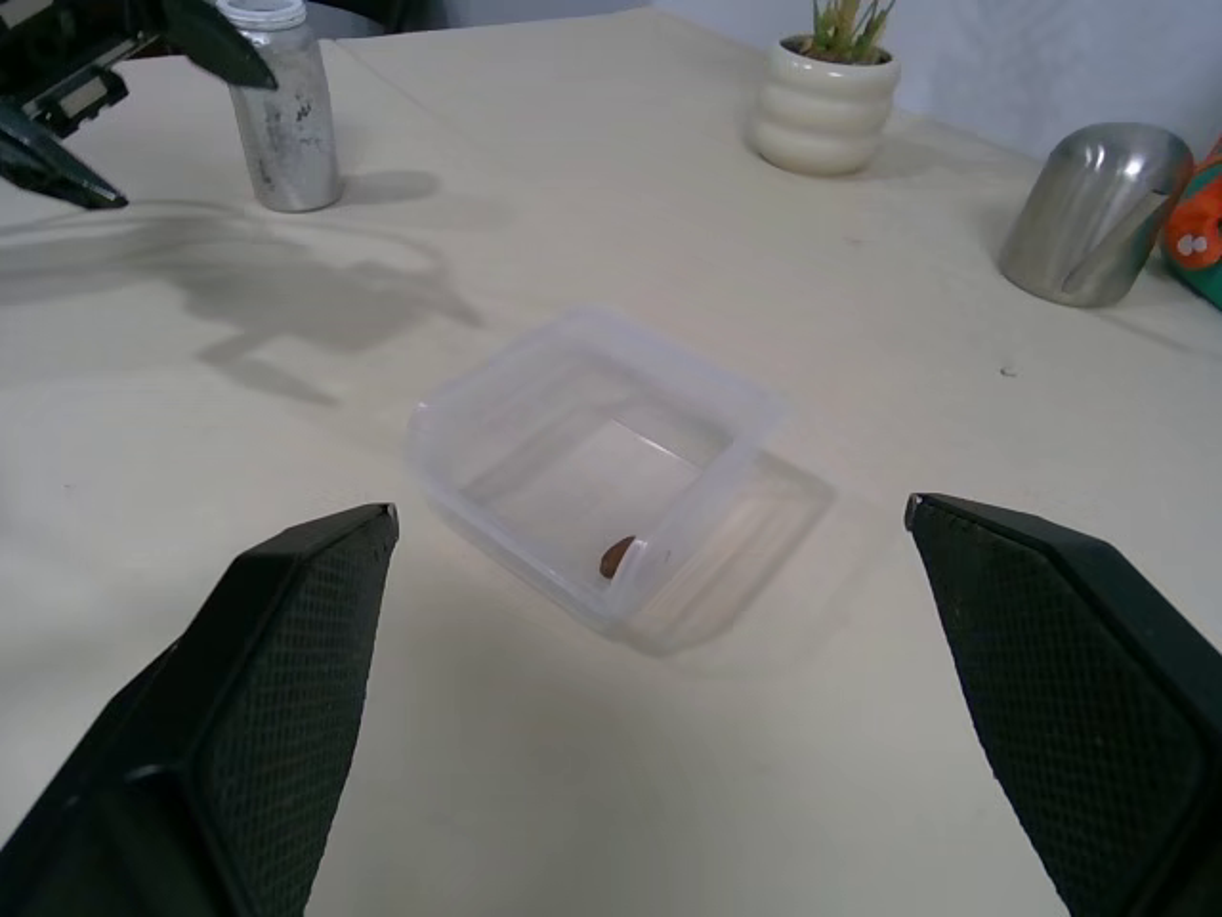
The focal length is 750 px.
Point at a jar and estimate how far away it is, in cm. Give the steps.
Location: (289, 125)
Edge pixels: (235, 110), (329, 94)
Apparent span = √((329 − 235)² + (110 − 94)²) = 95 px
Physical span ≈ 5.2 cm
Depth = focal length × physical span / apparent span = 750 × 5.2 / 95 = 41.1 cm
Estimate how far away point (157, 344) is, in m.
0.361
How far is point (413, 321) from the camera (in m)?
0.389
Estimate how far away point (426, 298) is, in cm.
40.5
